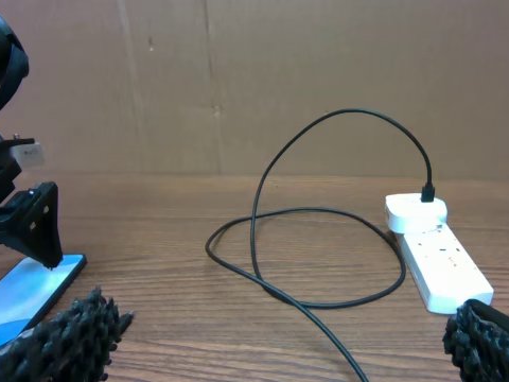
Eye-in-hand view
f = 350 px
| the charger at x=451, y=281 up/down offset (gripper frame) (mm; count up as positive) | -153 |
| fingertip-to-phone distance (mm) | 379 |
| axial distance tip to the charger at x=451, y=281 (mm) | 201 |
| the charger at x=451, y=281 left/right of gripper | right |
